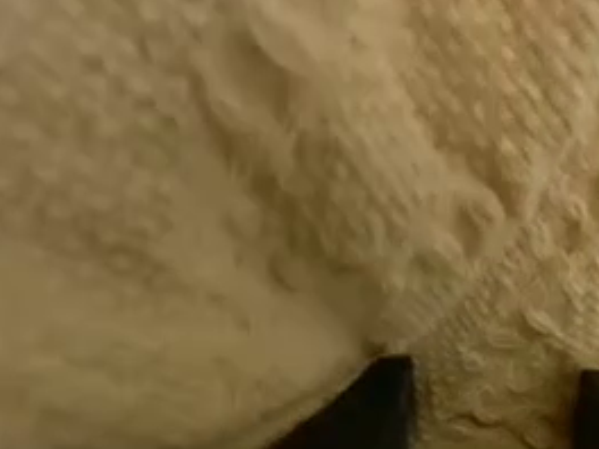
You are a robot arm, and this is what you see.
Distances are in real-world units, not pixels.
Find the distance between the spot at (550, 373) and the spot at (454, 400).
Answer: 1.6 cm
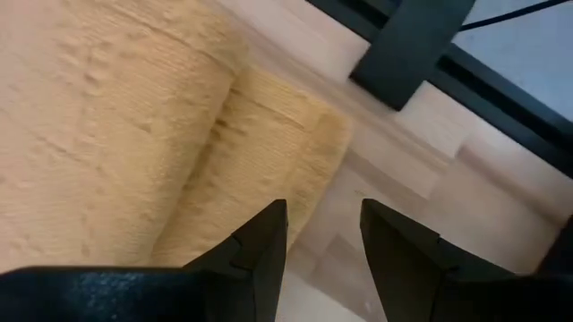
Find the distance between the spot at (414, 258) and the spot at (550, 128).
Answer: 12.6 cm
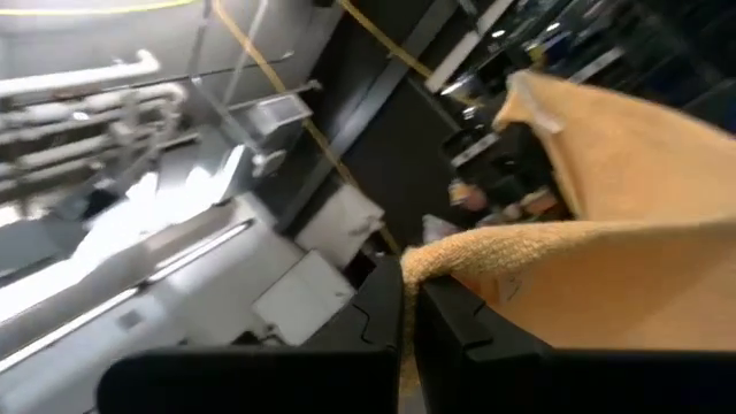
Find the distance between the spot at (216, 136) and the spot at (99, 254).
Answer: 153.4 cm
